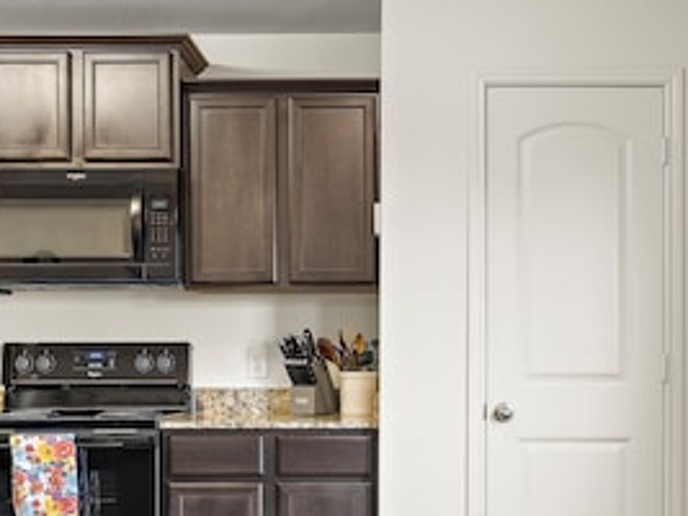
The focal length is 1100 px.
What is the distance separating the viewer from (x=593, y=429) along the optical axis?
12.3 ft

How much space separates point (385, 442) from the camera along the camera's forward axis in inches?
149

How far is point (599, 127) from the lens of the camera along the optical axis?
386 centimetres

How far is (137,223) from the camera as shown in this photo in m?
4.26

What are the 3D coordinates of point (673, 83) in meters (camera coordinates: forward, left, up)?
(3.84, -1.15, 0.60)

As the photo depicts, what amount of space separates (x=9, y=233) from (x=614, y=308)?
2.30m

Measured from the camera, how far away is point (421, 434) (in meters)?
3.78

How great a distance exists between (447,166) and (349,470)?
3.74 feet

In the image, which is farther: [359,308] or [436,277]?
[359,308]

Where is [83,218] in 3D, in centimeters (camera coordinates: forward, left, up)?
(431, 99, 14)

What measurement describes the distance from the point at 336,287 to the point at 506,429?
927 mm

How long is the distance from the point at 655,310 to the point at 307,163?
4.71 ft

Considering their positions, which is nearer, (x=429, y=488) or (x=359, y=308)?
(x=429, y=488)

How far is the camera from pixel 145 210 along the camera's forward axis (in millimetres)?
4275

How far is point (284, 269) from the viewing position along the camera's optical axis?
4.29 metres

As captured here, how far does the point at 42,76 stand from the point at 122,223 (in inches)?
24.6

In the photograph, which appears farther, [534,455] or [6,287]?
[6,287]

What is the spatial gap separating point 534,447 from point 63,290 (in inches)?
80.5

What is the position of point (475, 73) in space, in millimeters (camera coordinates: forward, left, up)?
(3899, -464, 639)

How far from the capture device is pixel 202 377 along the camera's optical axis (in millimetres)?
4593

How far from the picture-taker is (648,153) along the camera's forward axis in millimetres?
3832
